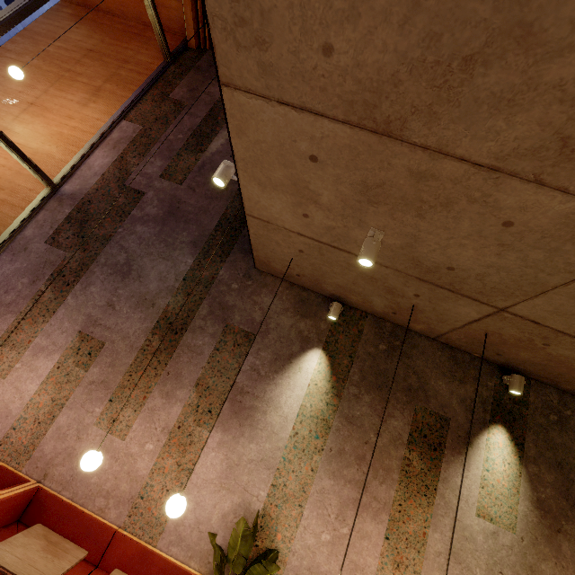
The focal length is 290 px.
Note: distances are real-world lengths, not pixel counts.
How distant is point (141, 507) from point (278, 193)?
411 centimetres

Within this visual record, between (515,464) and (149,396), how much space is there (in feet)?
16.6

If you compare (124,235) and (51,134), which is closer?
(124,235)

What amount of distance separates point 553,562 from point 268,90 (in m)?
5.90

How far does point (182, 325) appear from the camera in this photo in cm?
443

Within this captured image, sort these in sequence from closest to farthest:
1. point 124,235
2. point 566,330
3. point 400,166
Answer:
point 400,166, point 566,330, point 124,235

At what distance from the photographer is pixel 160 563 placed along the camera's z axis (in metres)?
3.31

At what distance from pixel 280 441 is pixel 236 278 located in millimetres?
2507

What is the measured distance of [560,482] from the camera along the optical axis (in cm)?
376

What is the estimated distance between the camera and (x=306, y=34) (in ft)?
5.04

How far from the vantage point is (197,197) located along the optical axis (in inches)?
209

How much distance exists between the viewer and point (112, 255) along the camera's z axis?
15.9ft

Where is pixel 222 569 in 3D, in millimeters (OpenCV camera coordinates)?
(-734, 3174, 3240)

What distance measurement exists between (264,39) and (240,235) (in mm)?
3503

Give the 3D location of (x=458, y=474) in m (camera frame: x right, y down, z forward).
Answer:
(2.25, 2.46, 3.77)

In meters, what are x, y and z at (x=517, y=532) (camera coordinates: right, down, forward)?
(2.84, 3.03, 3.56)

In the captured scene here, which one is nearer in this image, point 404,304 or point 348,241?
point 348,241

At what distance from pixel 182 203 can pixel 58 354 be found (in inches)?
122

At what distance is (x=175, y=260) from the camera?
4.84m

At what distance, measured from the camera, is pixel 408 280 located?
3.25 metres

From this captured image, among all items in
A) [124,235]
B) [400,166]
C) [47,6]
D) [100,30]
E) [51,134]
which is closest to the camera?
[400,166]

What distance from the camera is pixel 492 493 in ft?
12.1
